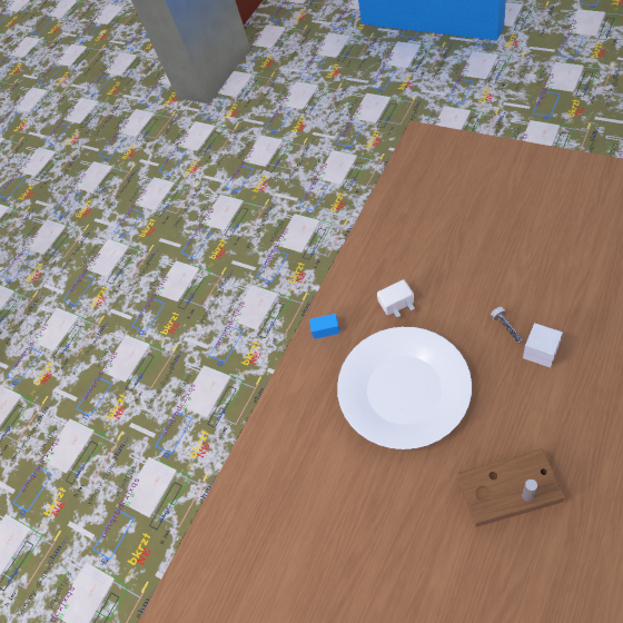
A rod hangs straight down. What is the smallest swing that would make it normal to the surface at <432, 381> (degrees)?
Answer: 0
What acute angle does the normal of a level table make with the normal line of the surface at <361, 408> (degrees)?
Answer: 23
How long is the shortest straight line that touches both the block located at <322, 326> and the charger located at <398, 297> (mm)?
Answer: 65
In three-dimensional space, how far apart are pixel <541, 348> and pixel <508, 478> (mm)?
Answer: 168
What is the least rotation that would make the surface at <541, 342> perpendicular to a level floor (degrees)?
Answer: 90
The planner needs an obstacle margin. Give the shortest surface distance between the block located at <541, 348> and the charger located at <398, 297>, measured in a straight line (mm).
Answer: 156
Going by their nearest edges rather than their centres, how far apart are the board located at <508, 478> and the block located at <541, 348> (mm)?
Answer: 115
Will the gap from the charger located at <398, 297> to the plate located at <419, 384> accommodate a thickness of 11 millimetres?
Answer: Yes.
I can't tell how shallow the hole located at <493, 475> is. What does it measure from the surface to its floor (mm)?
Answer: 6
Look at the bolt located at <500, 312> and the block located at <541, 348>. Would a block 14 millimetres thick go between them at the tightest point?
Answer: No.
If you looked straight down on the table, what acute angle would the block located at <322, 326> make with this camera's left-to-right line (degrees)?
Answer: 8
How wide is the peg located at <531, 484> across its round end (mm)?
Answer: 12
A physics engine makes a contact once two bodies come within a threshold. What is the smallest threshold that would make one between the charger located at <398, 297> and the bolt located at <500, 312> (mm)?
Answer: 102
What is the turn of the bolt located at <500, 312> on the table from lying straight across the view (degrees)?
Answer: 65
